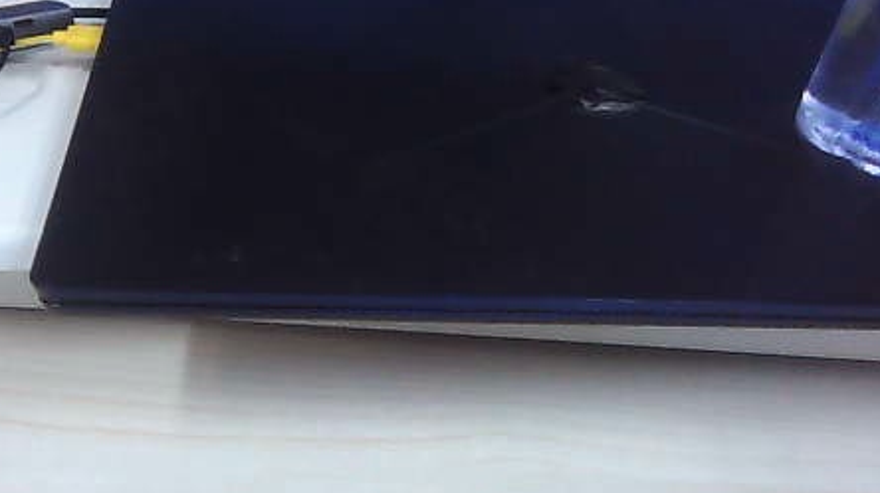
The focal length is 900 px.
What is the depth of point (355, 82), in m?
0.32
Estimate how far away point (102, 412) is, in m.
0.28
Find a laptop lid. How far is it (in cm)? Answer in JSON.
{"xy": [476, 139], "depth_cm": 29.1}
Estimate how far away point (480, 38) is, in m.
0.35
